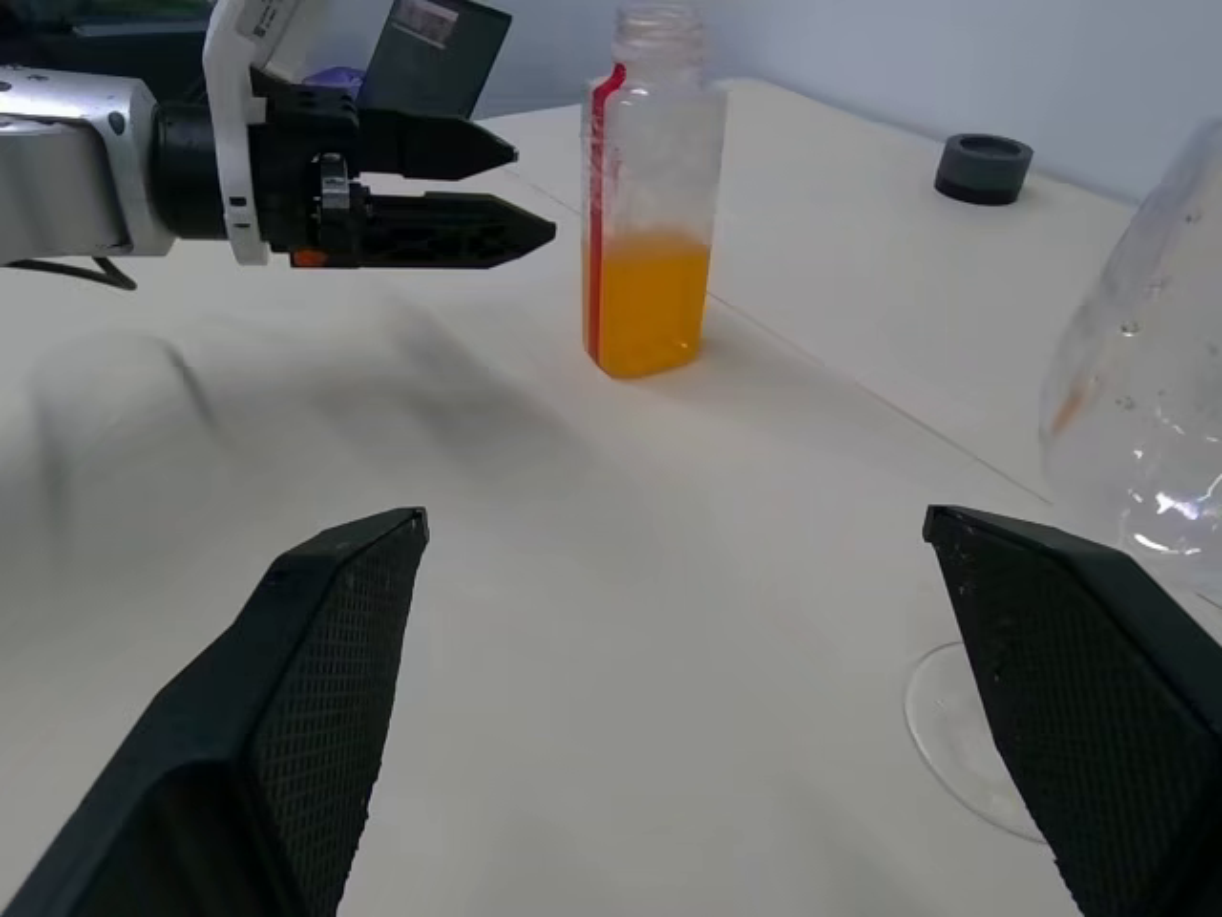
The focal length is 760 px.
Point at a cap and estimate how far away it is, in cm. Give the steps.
Pixel: (982, 170)
Opposite edges: (942, 159), (1024, 179)
Size in pixels = √((1024 − 942)² + (179 − 159)²) = 84 px
Physical size ≈ 6.2 cm
Distance from the camera = focal length × physical size / size in pixels = 760 × 6.2 / 84 = 56.1 cm
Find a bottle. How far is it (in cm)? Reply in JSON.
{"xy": [655, 123], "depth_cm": 30.6}
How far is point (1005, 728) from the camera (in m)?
0.084
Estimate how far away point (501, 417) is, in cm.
34.9
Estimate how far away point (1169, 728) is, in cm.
6.0
